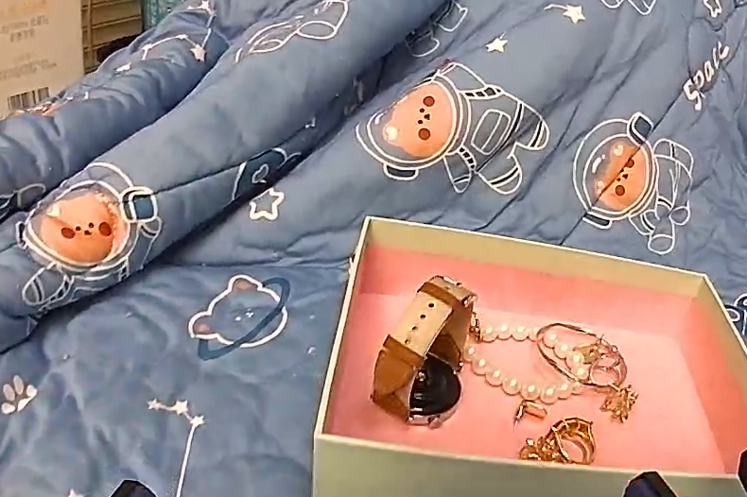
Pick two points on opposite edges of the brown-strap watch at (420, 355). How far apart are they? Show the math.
Real span ≈ 6.3 cm
Edges: (400, 418), (447, 278)
Span in the image = √((447 − 400)² + (418 − 278)²) = 148 px
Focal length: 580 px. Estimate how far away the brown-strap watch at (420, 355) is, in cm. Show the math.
Depth = focal length × real span ÷ span in the image = 580 × 6.3 ÷ 148 = 24.7 cm
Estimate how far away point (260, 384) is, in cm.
25.6
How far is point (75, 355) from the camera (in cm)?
23.9
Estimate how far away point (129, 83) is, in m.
0.308
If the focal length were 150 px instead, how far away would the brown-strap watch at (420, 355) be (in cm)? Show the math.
Depth = focal length × real span ÷ span in the image = 150 × 6.3 ÷ 148 = 6.4 cm
